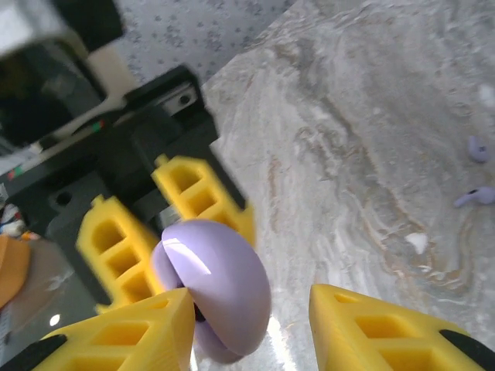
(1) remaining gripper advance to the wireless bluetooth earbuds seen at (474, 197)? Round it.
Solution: ~0.18 m.
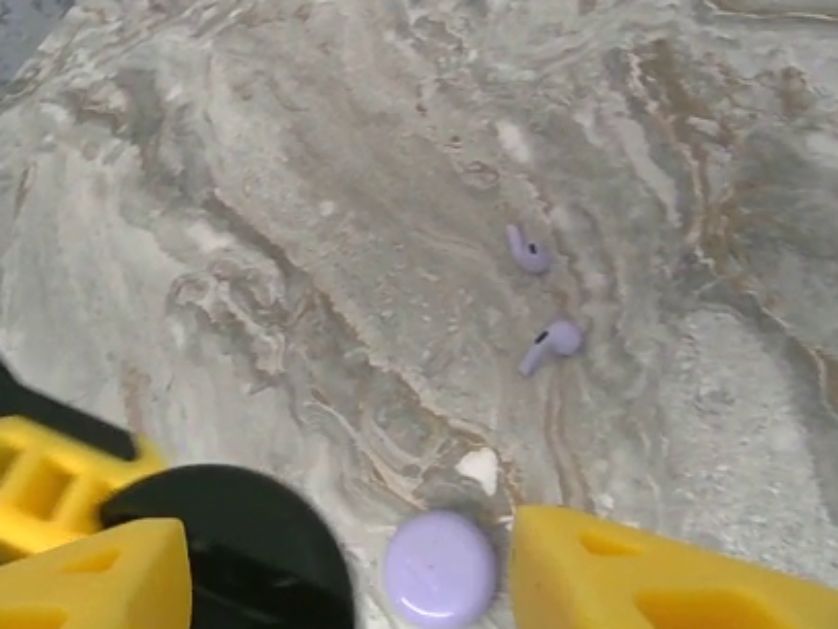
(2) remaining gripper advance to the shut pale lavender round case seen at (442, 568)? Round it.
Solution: ~0.18 m.
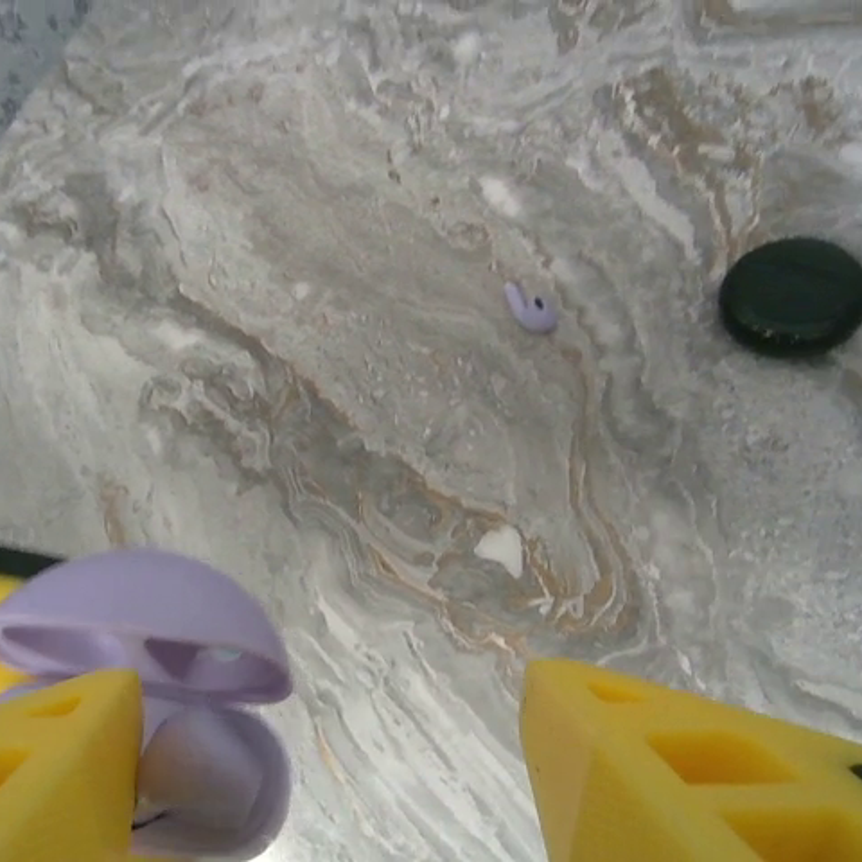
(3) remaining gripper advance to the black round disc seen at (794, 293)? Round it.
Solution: ~0.19 m.
